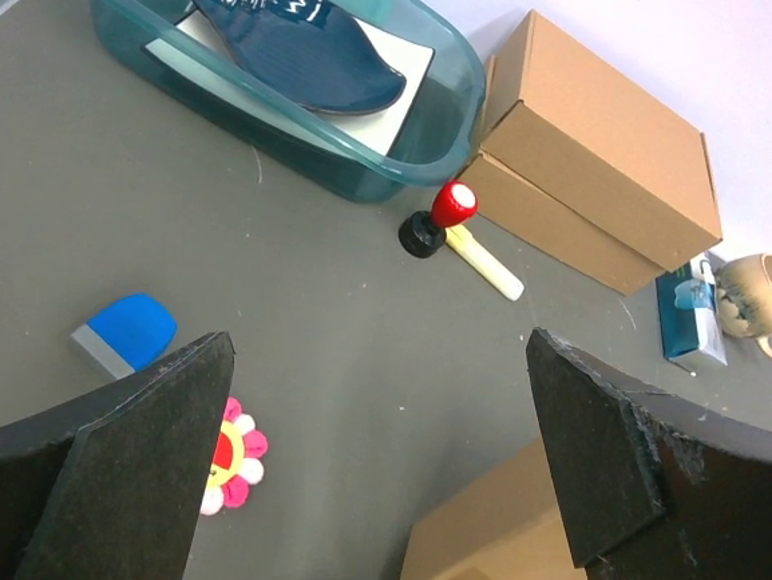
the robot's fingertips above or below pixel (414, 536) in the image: Above.
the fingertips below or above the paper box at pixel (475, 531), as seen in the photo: Above.
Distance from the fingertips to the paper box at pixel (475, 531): 0.194 m.
